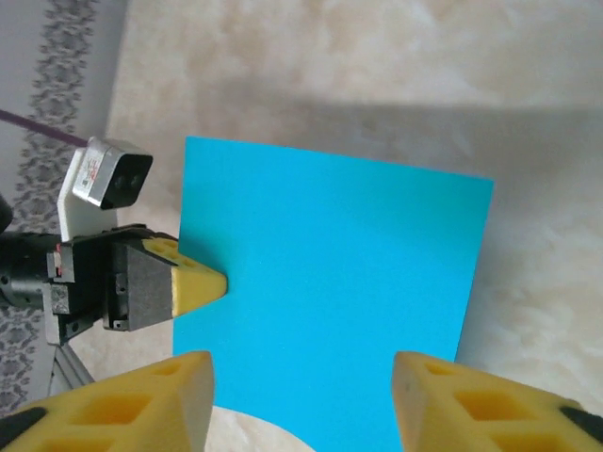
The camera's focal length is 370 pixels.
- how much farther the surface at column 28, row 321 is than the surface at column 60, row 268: 17.7 inches
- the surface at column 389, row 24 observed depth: 10.1 inches
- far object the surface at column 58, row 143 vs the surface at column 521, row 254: the surface at column 58, row 143
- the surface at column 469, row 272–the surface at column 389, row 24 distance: 7.2 inches
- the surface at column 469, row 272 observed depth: 7.0 inches
